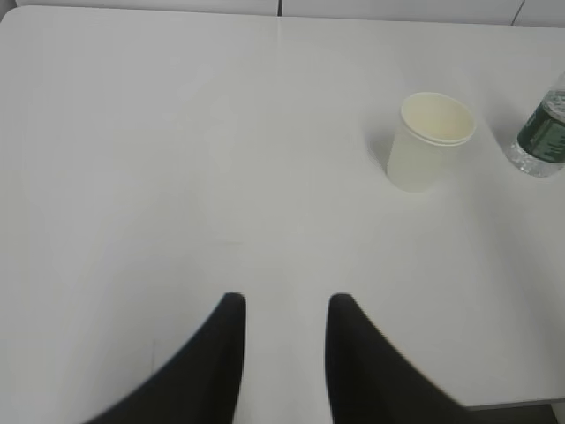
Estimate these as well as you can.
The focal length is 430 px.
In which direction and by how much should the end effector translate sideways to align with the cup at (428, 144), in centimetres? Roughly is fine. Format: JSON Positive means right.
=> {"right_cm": 14}
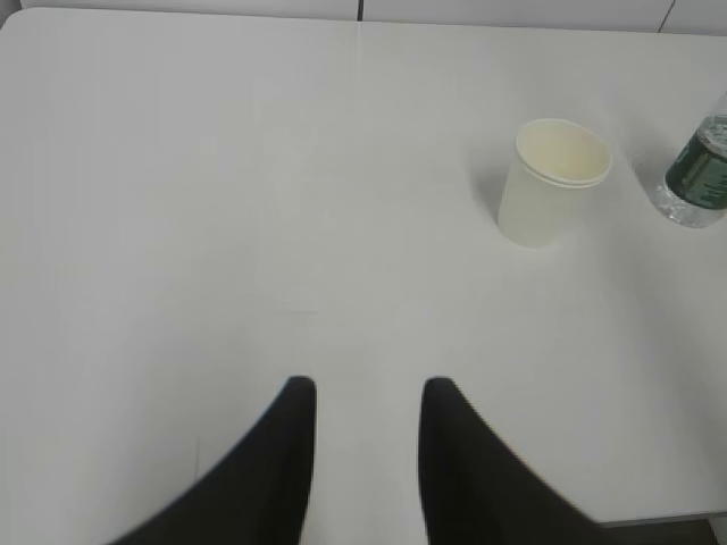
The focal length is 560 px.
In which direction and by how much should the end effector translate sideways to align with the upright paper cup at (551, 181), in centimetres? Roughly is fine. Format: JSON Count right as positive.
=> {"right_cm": 13}
